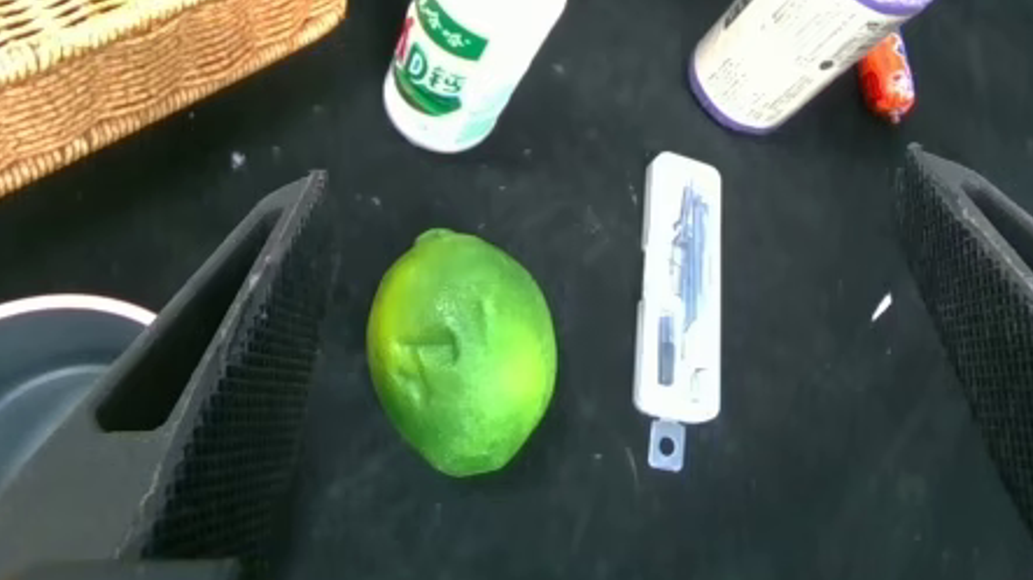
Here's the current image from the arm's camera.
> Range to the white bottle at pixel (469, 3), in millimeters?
Estimated at 252mm.
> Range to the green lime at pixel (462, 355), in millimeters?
Estimated at 240mm.
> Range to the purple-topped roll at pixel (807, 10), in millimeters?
Estimated at 335mm.
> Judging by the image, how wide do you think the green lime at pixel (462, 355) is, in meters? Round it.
Best guess: 0.07m.
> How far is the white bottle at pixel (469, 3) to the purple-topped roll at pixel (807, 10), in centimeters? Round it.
About 17cm.
